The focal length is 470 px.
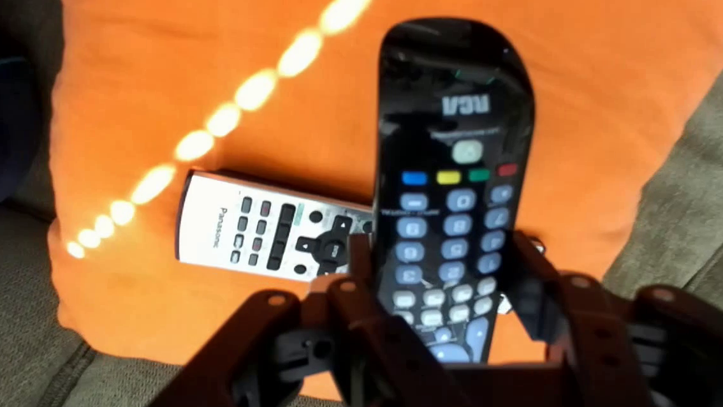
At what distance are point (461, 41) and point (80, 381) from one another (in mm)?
417

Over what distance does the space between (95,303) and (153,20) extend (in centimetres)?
18.3

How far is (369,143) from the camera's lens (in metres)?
0.226

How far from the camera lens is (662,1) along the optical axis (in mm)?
208

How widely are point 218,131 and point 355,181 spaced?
0.231 feet

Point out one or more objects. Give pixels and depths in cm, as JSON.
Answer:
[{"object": "black remote", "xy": [452, 183], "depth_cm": 13.9}]

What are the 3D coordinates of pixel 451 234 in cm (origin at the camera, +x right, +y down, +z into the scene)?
(2.8, 1.0, 14.7)

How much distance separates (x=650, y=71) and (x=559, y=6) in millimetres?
60

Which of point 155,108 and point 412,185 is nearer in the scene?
point 412,185

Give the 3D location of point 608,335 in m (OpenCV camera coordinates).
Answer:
(0.050, 0.027, 0.097)

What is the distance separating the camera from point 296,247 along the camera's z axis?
23.4 cm

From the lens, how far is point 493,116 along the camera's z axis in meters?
0.132

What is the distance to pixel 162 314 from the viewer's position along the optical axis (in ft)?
0.915

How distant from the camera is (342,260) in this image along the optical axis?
244mm

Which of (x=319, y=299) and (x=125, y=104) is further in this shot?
(x=125, y=104)

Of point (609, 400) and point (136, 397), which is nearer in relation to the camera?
point (609, 400)

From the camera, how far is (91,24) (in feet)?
0.682

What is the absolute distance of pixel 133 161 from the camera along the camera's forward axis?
22.9 centimetres
